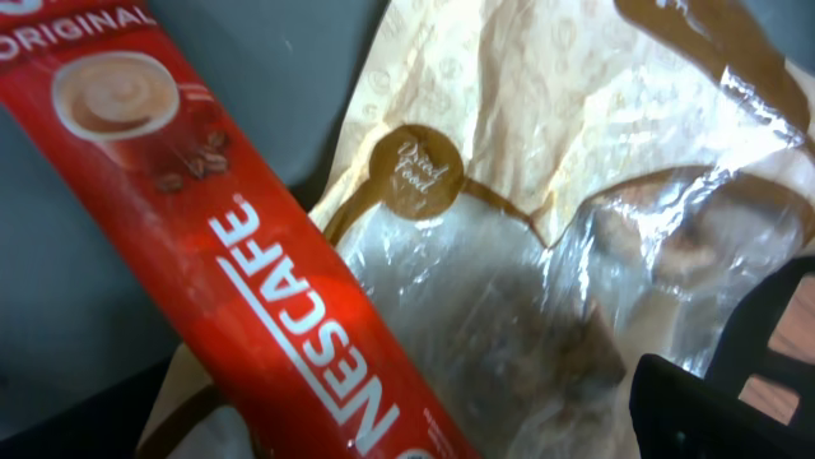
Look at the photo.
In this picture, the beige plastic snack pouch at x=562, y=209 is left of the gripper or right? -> Should be right.
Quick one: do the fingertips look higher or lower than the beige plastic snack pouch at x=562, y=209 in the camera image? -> In the camera image, the fingertips appear lower than the beige plastic snack pouch at x=562, y=209.
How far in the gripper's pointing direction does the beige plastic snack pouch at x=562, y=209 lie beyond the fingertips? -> Close to 3.6 cm.
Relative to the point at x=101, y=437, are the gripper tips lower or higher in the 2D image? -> The gripper tips are higher in the 2D image.
